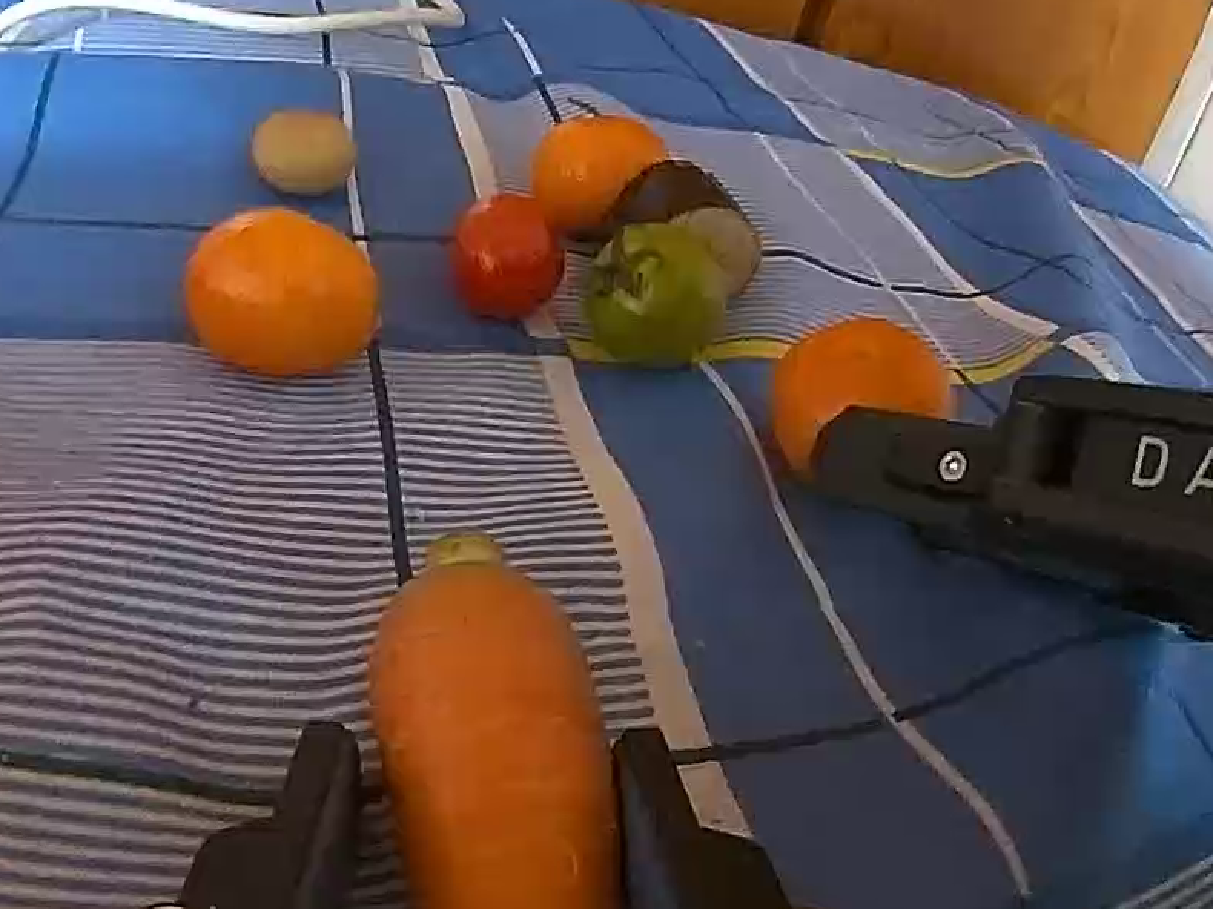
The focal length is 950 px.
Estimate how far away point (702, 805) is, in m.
0.132
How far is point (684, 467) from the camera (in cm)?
19.2
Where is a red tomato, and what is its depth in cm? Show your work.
Location: (508, 255)
Opposite edges: (471, 207), (535, 312)
Size in pixels = sqrt((535 - 471)^2 + (312 - 207)^2) = 123 px
Real size ≈ 2.9 cm
Distance from the camera = focal length * real size / size in pixels = 950 * 2.9 / 123 = 22.4 cm
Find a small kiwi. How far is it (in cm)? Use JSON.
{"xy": [306, 152], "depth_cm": 24.1}
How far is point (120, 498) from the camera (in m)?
0.156
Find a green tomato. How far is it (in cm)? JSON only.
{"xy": [651, 294], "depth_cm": 20.2}
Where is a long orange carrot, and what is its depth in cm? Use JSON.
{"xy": [505, 897], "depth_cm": 9.9}
